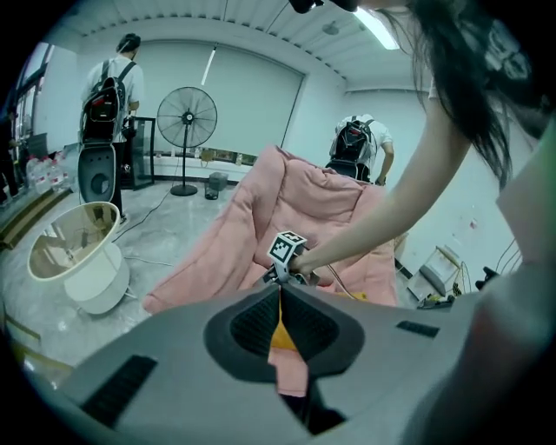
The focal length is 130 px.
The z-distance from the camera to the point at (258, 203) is 19.3 inches.
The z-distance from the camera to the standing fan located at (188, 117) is 46.7 inches.
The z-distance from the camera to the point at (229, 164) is 86.5 inches.
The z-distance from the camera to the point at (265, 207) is 20.3 inches.
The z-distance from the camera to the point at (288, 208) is 22.5 inches.
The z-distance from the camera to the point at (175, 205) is 54.3 inches.
